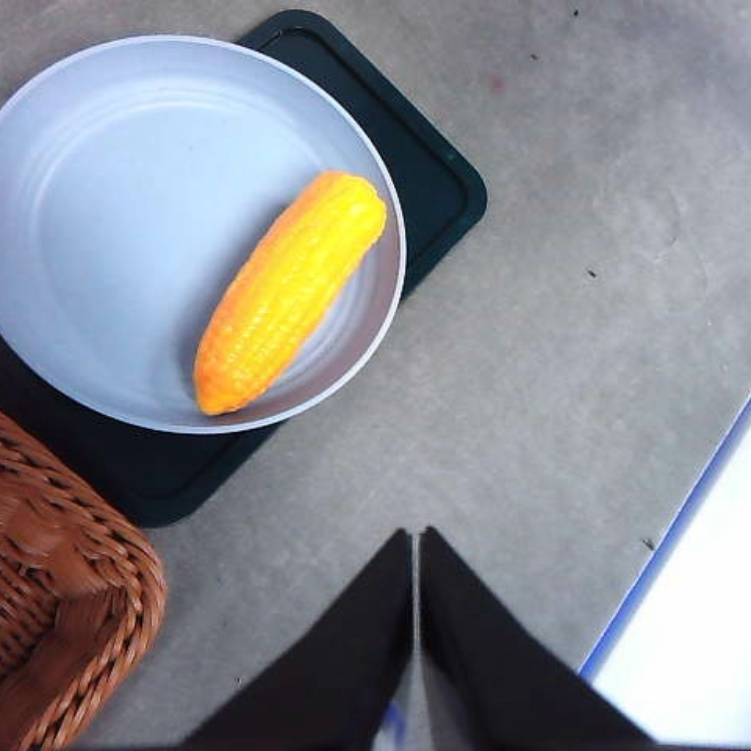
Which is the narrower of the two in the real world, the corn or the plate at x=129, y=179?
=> The corn
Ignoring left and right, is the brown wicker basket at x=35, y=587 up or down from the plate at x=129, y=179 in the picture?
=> Down
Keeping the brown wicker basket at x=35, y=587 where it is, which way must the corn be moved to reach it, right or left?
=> Left
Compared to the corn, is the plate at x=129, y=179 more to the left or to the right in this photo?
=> Left
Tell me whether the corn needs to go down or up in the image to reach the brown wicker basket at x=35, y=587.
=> Down
